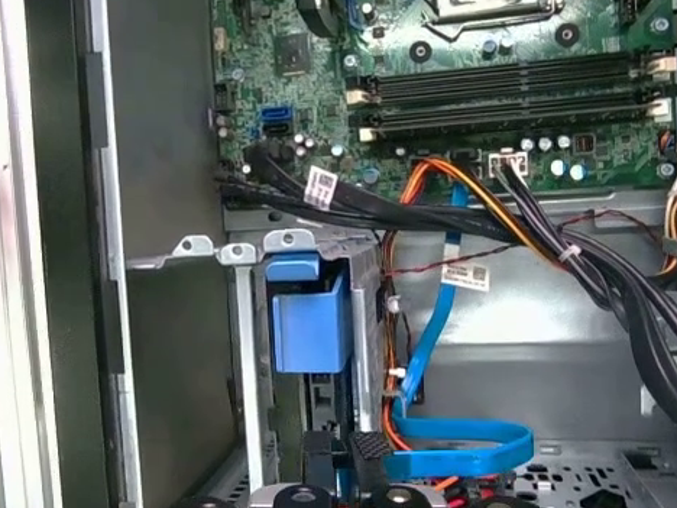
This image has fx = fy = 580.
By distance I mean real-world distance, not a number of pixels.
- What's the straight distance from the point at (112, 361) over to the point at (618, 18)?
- 289 mm
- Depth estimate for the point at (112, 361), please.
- 191 mm
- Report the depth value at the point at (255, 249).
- 191 mm
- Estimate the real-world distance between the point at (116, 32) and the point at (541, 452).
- 308 mm
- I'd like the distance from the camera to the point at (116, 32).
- 218 mm
